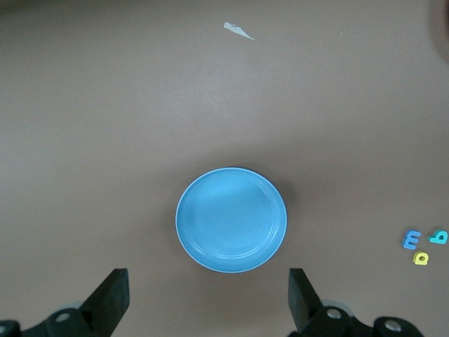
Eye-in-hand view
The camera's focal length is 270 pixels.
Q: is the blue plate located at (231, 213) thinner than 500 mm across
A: Yes
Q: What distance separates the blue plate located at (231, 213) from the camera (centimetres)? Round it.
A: 50
